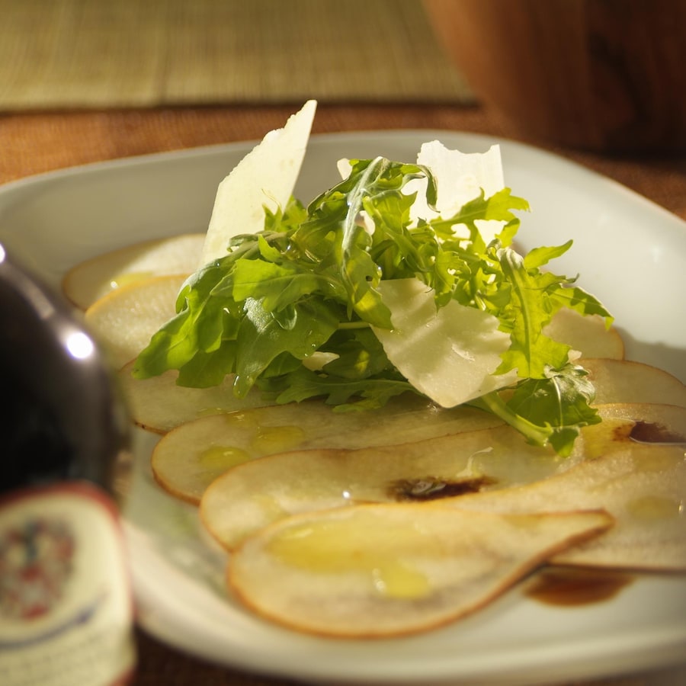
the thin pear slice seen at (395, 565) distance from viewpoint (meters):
0.34
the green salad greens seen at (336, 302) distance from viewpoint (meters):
0.42
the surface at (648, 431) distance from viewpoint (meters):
0.40
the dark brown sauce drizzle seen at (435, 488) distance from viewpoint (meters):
0.37
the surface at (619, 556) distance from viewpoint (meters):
0.35
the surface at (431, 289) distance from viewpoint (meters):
0.41
